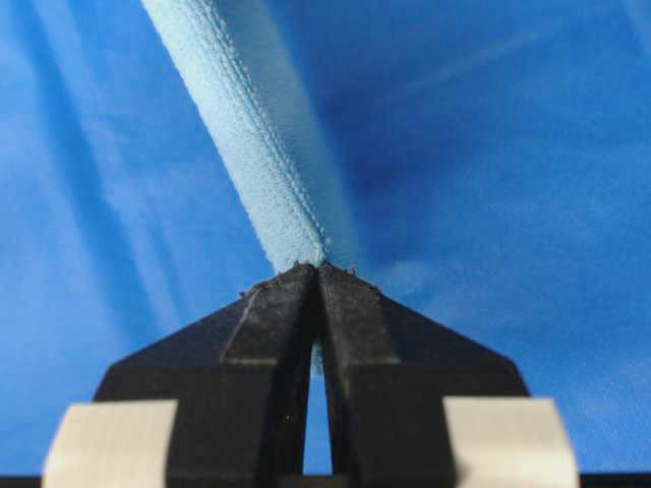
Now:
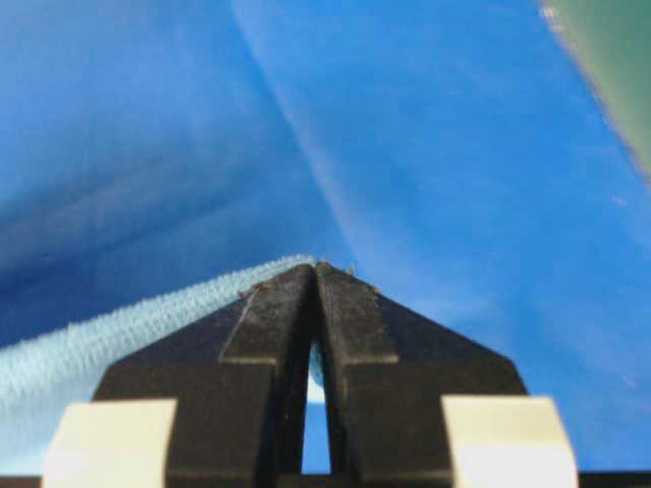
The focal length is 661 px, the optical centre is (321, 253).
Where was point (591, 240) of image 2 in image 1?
out of view
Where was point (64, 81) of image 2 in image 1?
out of view
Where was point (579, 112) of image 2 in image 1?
out of view
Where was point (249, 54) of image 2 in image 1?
out of view
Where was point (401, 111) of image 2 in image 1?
out of view
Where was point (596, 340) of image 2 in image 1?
out of view
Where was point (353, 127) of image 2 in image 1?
out of view
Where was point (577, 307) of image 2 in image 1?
out of view
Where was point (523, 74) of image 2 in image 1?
out of view
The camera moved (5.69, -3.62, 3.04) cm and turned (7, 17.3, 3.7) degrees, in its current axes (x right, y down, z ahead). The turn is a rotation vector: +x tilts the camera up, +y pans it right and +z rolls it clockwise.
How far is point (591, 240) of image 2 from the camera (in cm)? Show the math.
Same point in image 1: out of view, so can't triangulate
Depth by eye: about 32.8 cm
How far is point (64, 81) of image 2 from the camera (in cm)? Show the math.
Same point in image 1: out of view, so can't triangulate
Depth by eye: about 30.9 cm
